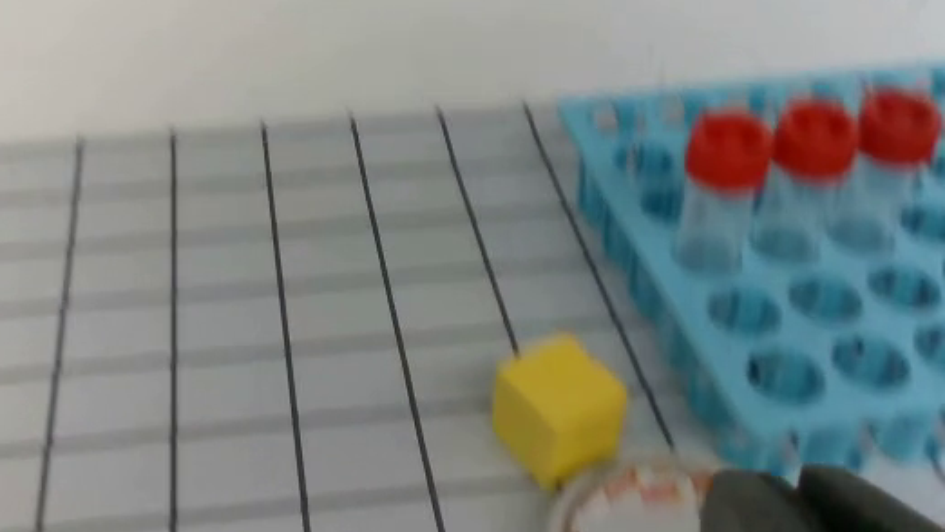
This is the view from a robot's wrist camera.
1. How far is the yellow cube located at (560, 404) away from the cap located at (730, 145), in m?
0.117
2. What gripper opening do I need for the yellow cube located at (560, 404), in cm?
5.2
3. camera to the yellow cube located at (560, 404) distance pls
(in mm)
415
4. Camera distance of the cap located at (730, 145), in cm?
41.7
